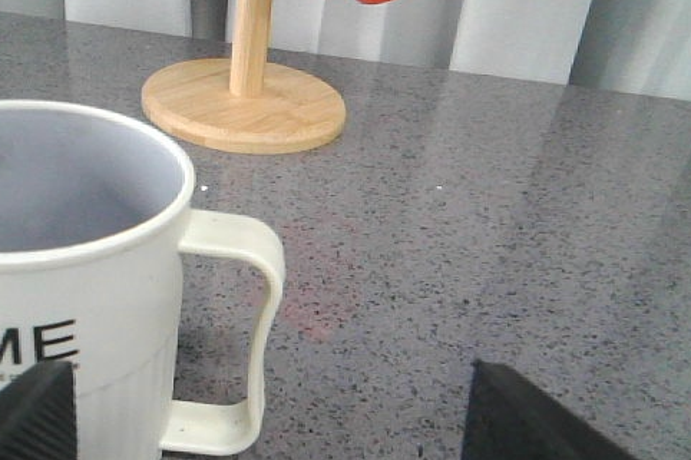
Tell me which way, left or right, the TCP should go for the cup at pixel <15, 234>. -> I'm going with left.
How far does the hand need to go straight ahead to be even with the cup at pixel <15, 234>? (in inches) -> 4.1 inches ahead.
